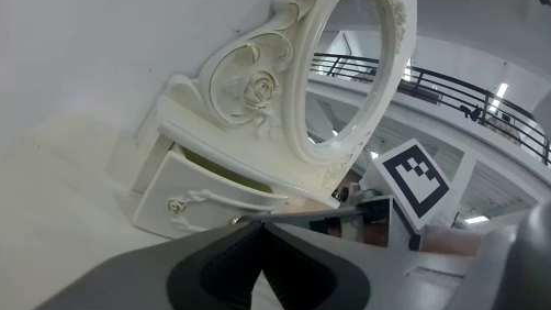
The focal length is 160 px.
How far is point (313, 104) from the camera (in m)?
4.237
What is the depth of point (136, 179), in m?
0.144
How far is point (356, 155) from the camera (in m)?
0.701
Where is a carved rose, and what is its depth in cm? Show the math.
Location: (259, 89)
Edge pixels: (249, 107), (269, 72)
Size in the image = √((269 - 249)² + (107 - 72)²) = 40 px
Physical size ≈ 7.1 cm
Depth = focal length × physical size / size in the image = 160 × 7.1 / 40 = 28.4 cm
